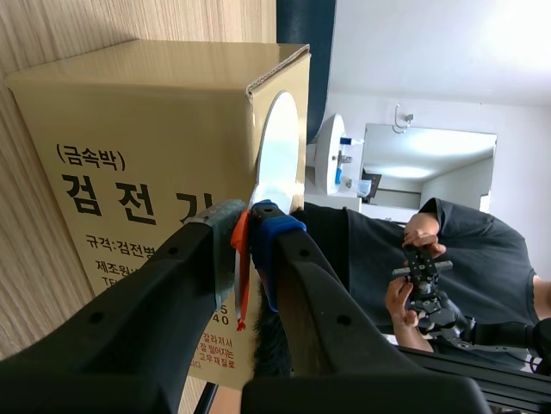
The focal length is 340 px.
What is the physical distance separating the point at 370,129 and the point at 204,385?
8.056ft

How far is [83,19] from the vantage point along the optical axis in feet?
0.53

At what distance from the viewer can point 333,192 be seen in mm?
2460

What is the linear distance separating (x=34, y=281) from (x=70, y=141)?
7.3 centimetres

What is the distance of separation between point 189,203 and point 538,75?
2433mm

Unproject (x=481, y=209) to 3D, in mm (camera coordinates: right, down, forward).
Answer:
(1430, 33, 2378)

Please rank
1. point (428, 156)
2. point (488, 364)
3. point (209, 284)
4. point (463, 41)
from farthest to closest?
point (428, 156), point (463, 41), point (488, 364), point (209, 284)

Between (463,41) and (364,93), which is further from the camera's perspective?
(364,93)

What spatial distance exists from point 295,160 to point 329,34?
1.570ft

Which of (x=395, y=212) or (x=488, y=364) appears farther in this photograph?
(x=395, y=212)

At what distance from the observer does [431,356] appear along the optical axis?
2.472ft

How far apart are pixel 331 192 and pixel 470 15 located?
4.235ft

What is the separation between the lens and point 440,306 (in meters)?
0.69

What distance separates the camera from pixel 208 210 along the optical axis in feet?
0.36

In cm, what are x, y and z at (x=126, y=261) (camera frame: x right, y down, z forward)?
(-7.7, 2.8, 16.7)

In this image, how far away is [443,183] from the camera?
2933 mm

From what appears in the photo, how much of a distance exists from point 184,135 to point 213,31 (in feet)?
0.70

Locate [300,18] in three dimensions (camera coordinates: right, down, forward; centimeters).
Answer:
(3.1, -28.8, 51.8)

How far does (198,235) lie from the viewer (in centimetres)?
9.4

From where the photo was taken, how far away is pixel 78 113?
0.13 metres

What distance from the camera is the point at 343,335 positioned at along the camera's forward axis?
6.1cm

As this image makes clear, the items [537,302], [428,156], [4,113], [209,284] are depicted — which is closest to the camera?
[209,284]
